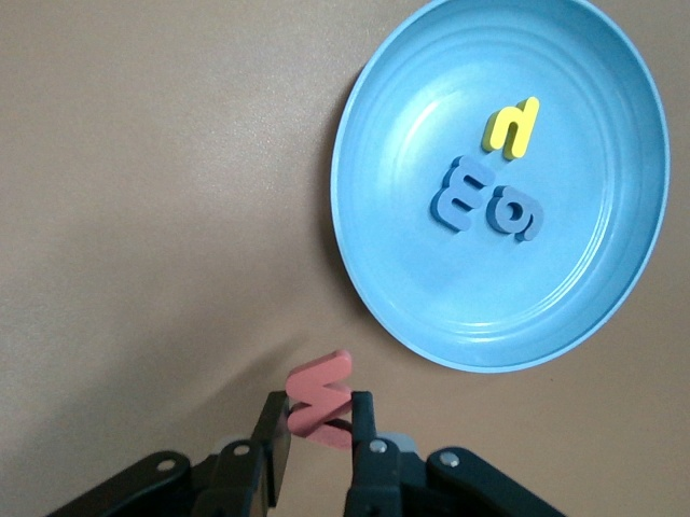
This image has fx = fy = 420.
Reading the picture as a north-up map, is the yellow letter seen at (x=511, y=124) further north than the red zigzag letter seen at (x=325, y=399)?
yes
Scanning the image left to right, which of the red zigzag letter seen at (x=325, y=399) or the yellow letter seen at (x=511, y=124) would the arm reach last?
the yellow letter
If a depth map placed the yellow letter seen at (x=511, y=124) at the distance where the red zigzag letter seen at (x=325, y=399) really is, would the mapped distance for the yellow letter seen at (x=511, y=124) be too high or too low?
too low
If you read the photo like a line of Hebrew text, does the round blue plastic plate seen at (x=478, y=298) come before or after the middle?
before
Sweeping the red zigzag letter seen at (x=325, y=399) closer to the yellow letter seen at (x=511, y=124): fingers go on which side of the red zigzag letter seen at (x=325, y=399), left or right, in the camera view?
left
